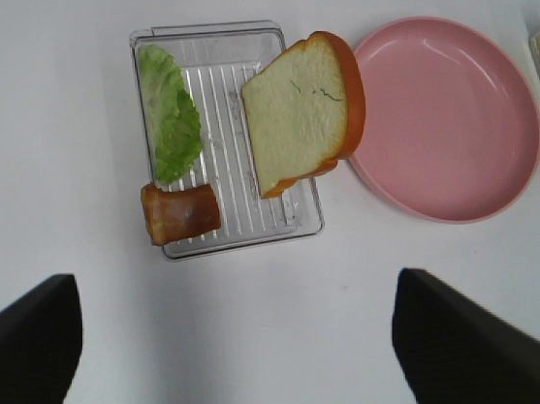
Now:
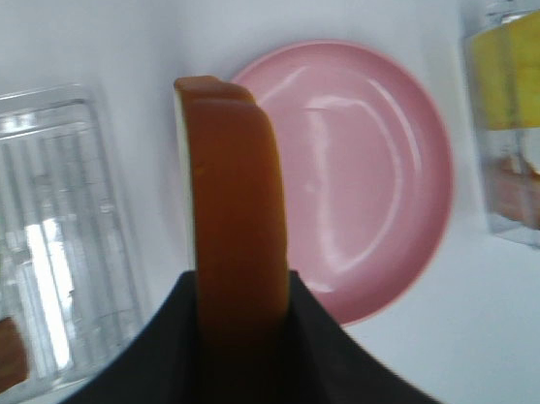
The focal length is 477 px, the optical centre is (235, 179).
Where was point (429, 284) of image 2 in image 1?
[520, 216]
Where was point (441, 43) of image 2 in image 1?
[515, 37]
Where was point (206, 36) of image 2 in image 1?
[346, 15]
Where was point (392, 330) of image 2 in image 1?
[491, 248]
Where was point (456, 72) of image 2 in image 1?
[528, 59]
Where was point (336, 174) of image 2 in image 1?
[442, 118]
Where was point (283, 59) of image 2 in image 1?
[404, 29]
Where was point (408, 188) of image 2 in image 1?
[499, 134]
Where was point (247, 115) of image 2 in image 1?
moved
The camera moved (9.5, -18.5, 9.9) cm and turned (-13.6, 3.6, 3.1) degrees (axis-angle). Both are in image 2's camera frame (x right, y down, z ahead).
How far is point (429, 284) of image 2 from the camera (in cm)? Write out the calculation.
In image 1: (520, 216)
Lens distortion: small
Without the rotation = (520, 216) rotated by (13.6, -3.6, -3.1) degrees = (483, 88)
Disparity in y = 88 − 284 = -196 px
Pixels from centre = 88 − 179 = -91 px
Depth = (focal length × move down − pixels from centre × move ahead) ÷ disparity = (477 × (-18.5) − (-91) × 9.9) ÷ (-196) = (-8824.5 − (-900.9)) ÷ (-196) = -7923.6 ÷ (-196) = 40.4 cm
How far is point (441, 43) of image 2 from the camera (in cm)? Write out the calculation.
In image 1: (515, 37)
Lens distortion: small
Without the rotation = (515, 37) rotated by (13.6, -3.6, -3.1) degrees = (492, -106)
Disparity in y = -106 − 43 = -149 px
Pixels from centre = -106 − 179 = -285 px
Depth = (focal length × move down − pixels from centre × move ahead) ÷ disparity = (477 × (-18.5) − (-285) × 9.9) ÷ (-149) = (-8824.5 − (-2821.5)) ÷ (-149) = -6003 ÷ (-149) = 40.3 cm
